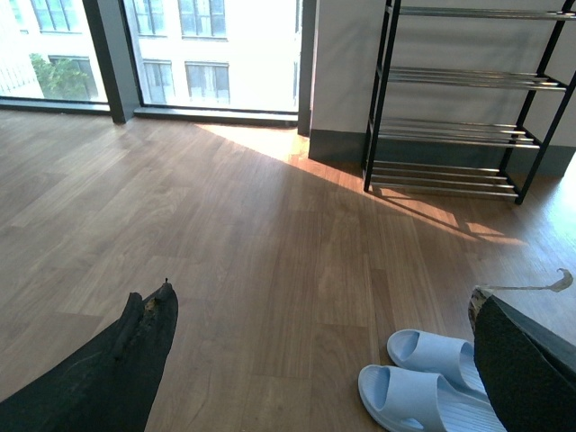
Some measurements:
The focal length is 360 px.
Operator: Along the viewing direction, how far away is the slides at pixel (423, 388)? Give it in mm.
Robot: roughly 529 millimetres
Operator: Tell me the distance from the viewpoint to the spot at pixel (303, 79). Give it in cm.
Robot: roughly 145.8 centimetres
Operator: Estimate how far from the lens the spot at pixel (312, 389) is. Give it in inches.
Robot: roughly 23.9 inches
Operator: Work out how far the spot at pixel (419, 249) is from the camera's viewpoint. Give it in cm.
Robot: roughly 91.2 centimetres
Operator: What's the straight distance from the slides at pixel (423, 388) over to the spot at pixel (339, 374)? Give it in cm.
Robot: roughly 15.1 centimetres
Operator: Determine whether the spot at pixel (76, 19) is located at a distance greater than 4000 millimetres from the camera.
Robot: no
